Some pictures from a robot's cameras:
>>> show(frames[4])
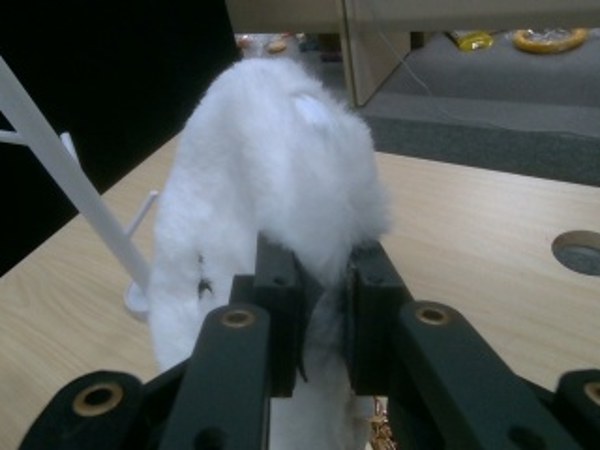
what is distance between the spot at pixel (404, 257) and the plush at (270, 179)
307 millimetres
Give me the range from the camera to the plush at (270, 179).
90 millimetres
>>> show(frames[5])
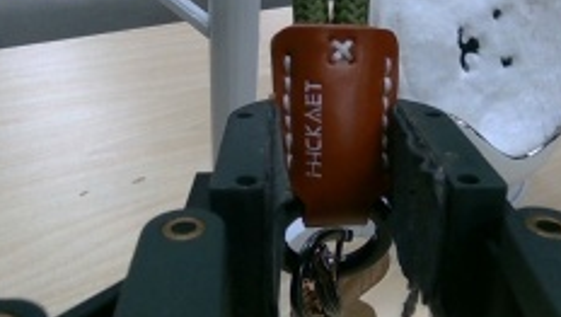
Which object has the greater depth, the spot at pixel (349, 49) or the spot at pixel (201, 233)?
The spot at pixel (349, 49)
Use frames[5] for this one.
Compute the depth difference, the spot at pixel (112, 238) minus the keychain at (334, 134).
205 millimetres
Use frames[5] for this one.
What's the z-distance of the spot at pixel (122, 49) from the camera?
456 millimetres
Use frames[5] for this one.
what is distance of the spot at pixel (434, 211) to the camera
74 millimetres
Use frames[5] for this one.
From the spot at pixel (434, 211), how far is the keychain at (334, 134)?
24 millimetres
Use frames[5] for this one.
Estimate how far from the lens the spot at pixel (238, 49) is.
200 millimetres
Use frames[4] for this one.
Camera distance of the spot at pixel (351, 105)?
1919 millimetres
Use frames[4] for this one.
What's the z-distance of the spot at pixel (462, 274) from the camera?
353 millimetres
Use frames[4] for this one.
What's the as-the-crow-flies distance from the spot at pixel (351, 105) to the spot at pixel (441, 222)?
1620 millimetres
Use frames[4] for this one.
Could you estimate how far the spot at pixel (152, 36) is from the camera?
1137 millimetres
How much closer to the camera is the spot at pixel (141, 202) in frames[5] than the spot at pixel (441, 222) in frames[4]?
81 millimetres
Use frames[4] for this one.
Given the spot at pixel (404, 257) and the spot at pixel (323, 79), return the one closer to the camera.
The spot at pixel (404, 257)
